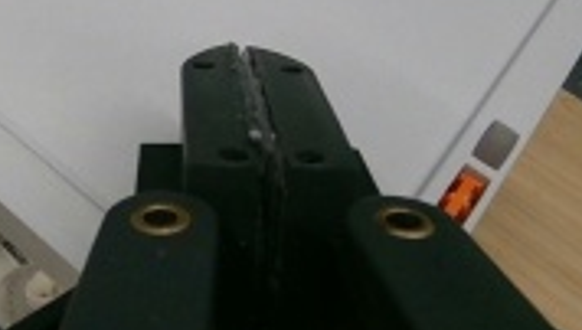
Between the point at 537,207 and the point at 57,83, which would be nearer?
the point at 57,83

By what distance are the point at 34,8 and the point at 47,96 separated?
0.068 ft

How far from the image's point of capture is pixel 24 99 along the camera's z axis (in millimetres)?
112

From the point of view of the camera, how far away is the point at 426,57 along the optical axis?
13.7 cm

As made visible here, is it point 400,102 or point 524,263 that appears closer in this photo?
point 400,102

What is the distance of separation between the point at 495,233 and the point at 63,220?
25.6cm

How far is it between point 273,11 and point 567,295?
231 mm

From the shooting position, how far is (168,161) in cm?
8.8

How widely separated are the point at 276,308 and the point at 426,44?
7.6 centimetres

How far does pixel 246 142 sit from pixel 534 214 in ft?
0.918

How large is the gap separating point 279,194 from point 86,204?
38mm

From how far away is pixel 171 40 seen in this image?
12.7cm

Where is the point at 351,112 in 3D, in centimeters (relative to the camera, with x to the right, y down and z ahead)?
(1.0, -0.9, 12.7)

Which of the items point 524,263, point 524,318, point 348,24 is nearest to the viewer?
point 524,318

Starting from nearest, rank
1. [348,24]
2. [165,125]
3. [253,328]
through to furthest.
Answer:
[253,328]
[165,125]
[348,24]

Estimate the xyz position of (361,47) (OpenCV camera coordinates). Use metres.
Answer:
(0.013, -0.022, 0.136)

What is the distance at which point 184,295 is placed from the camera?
0.060m

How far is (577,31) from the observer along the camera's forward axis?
0.481 ft

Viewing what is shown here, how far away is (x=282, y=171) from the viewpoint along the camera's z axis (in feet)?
0.252

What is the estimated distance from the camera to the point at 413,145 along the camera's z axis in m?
0.125

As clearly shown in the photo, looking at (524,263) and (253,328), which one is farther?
(524,263)

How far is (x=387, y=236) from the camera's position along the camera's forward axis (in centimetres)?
7.0

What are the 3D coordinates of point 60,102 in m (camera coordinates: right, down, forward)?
(-0.038, -0.010, 0.114)
